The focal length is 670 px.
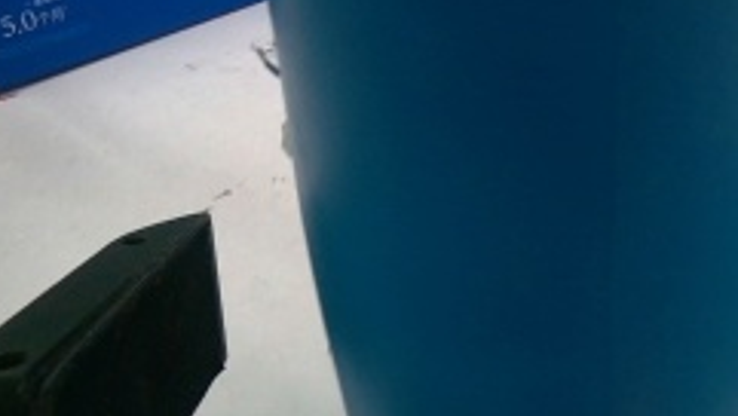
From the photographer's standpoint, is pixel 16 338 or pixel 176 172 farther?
pixel 176 172

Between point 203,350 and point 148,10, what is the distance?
14.29 inches

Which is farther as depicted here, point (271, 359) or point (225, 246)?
point (225, 246)

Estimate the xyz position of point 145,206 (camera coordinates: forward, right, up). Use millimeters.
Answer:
(258, -81, 1)

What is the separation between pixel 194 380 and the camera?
3.44 inches

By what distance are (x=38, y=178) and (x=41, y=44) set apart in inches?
4.78

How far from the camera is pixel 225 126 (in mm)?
304

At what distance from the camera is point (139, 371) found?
3.02 inches

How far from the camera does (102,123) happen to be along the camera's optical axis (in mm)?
329

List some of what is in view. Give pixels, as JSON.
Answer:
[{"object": "blue bottle", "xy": [571, 188]}]

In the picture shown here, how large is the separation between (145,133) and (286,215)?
0.362 feet

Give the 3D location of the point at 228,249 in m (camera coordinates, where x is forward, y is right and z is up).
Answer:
(0.227, -0.045, -0.013)

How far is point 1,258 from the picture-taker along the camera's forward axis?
24.5 cm

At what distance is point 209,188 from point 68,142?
0.095m

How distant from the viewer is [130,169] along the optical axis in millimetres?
285

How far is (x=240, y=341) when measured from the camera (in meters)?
0.189

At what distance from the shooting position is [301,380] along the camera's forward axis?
17.2 centimetres

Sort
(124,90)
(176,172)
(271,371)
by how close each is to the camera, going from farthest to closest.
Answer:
(124,90) > (176,172) > (271,371)
